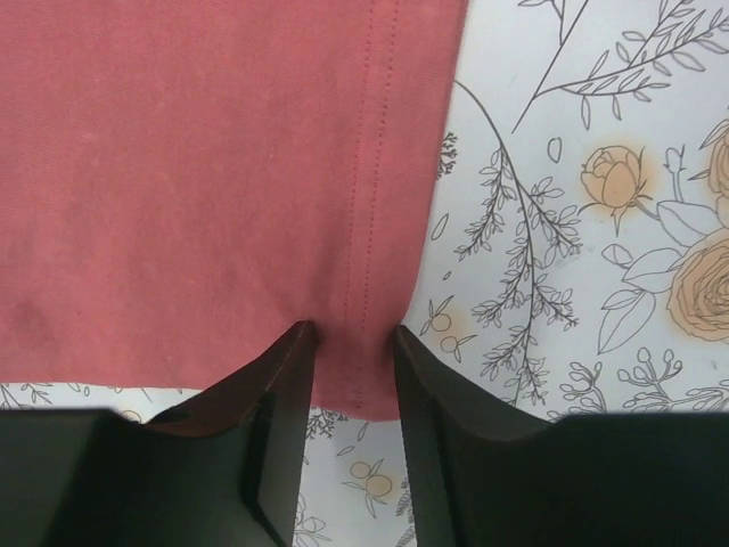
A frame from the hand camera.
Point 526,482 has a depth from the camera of 4 cm.
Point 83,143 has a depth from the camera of 13 cm.
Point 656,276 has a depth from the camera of 14 cm.
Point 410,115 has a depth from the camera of 12 cm.
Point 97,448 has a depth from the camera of 3 cm.
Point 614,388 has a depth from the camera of 16 cm.
